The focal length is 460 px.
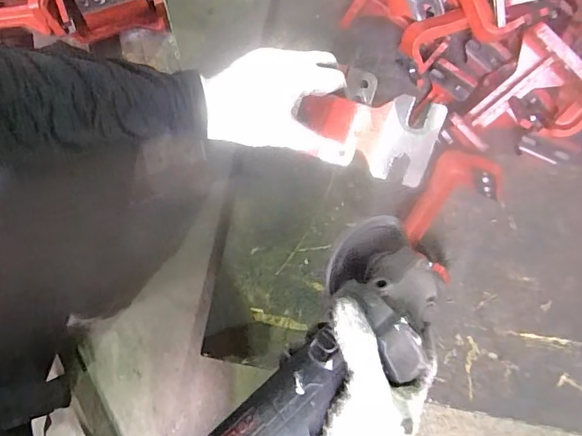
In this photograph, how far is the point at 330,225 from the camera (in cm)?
69.2

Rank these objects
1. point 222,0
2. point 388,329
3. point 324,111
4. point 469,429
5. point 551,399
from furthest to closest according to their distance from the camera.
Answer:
point 222,0 > point 469,429 > point 551,399 > point 324,111 > point 388,329

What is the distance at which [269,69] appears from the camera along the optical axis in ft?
1.34

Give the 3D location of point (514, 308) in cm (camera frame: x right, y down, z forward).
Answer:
(32.4, 13.1, 70.7)

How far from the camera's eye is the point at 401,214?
67.3 cm

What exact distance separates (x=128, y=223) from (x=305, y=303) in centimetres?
35.5

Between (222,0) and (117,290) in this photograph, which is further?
(222,0)

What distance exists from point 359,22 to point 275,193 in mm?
362

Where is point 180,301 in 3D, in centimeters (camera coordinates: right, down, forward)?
(-18.8, 14.0, 78.1)

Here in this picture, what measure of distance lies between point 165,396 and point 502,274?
0.55m

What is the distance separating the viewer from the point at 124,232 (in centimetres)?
79.8

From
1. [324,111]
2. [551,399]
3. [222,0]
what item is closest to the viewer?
[324,111]

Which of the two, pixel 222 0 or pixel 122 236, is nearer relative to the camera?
pixel 122 236

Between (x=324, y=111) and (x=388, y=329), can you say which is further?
(x=324, y=111)

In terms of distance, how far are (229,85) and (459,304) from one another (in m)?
0.48

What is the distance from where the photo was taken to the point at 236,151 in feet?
2.72

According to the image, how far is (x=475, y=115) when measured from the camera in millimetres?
721

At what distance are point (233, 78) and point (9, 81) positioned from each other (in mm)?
182

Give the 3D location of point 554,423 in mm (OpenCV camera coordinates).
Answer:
(352, 273, 663)

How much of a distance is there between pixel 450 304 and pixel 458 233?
109 millimetres

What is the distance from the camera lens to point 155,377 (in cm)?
74.4

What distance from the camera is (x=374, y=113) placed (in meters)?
0.37

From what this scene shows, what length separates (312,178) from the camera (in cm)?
72.8
